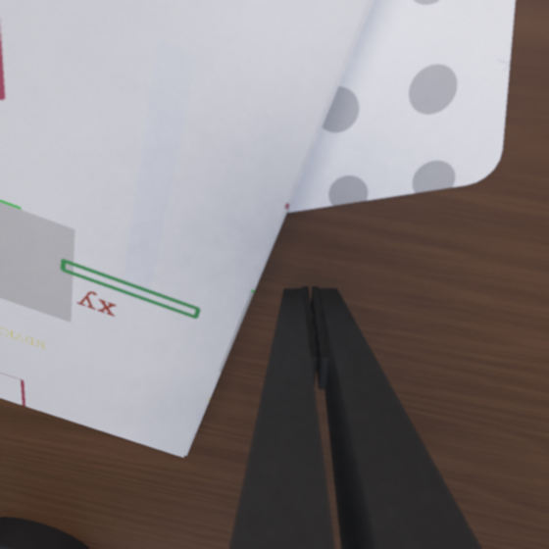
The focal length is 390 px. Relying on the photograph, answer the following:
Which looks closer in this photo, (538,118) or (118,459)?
(538,118)

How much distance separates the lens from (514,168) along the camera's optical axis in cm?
10.1

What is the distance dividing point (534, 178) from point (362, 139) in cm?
4.7

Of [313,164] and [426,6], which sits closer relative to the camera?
[426,6]

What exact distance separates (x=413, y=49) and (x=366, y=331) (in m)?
0.09

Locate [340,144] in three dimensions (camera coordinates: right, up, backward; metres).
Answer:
(0.018, 0.034, -0.102)

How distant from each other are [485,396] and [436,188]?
0.09 meters

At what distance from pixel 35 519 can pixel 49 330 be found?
0.24 meters

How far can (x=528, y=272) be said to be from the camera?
0.383 feet

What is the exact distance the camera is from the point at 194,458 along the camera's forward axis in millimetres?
203

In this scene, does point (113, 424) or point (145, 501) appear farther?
point (145, 501)

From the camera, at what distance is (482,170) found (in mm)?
101

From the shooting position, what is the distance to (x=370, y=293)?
0.13m

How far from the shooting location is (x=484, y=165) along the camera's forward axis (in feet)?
0.33

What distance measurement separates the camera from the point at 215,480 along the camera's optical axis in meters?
0.21

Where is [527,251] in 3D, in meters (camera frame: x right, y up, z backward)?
(0.074, 0.007, -0.113)

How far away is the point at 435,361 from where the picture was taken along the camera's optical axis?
14.2 cm
